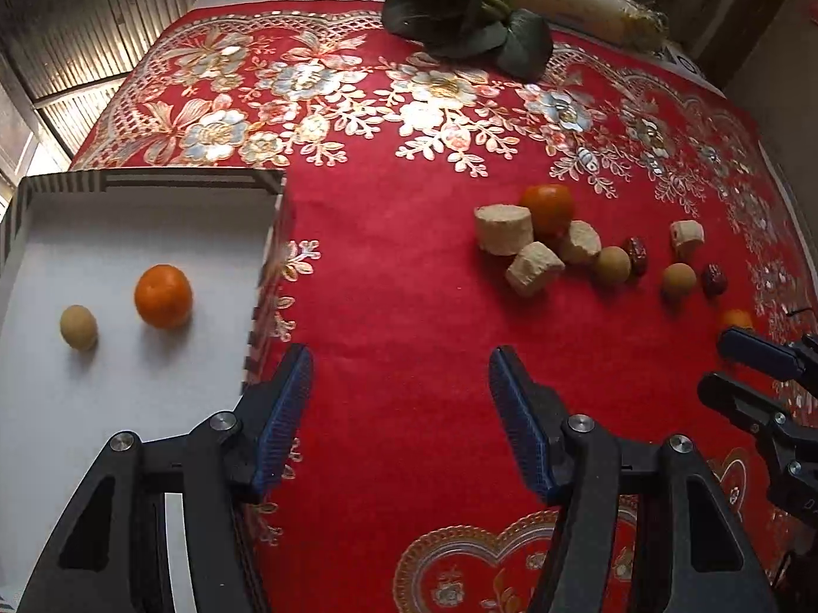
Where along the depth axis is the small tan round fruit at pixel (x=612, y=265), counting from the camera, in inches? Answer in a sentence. The depth of the small tan round fruit at pixel (x=612, y=265) is 7.4 inches.
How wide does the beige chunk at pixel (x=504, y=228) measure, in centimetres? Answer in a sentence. To fit around the beige chunk at pixel (x=504, y=228), the fingers should spread 3.0 centimetres.
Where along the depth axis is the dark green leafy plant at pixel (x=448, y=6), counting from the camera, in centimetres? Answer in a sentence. From where the picture was taken, the dark green leafy plant at pixel (x=448, y=6) is about 26.7 centimetres away.
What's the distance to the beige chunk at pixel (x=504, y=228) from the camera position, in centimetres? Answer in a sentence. The beige chunk at pixel (x=504, y=228) is at a depth of 17.9 centimetres.
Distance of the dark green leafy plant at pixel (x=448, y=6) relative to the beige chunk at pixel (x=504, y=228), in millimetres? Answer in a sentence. The direct distance between the beige chunk at pixel (x=504, y=228) and the dark green leafy plant at pixel (x=448, y=6) works out to 233 millimetres.
